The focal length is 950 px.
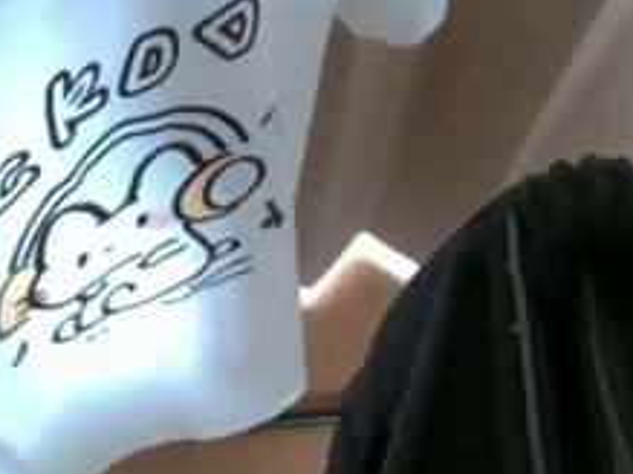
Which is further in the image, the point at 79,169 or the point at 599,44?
the point at 599,44

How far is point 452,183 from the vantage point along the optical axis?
1023 millimetres

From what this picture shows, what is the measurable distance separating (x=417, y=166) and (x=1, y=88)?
690mm

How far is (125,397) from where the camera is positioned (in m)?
0.673

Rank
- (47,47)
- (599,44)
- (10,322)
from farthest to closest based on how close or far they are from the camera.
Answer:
(599,44)
(10,322)
(47,47)

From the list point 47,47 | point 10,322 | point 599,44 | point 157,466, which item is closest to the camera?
point 47,47

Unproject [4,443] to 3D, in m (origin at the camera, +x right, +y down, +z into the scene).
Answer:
(-0.164, 0.112, 0.534)

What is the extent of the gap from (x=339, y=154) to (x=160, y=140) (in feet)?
1.729

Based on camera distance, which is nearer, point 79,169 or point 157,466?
point 79,169

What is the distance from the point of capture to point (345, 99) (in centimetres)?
87.3

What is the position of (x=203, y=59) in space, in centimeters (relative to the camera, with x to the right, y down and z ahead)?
(-4.5, -7.4, 41.3)

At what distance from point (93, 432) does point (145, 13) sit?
1.300ft

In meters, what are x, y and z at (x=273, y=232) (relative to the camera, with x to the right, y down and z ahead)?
(-0.023, -0.002, 0.568)

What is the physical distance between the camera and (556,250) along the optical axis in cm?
11.2

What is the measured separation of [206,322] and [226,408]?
184 mm

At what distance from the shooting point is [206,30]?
39.9 cm

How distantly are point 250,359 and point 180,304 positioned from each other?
0.449 ft

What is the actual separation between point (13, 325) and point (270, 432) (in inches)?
29.18

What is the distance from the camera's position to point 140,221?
19.27 inches

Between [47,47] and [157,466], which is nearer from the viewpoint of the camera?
[47,47]

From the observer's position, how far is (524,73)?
2.766ft

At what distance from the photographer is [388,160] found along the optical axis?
0.989 metres

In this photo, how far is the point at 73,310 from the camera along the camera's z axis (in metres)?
0.517
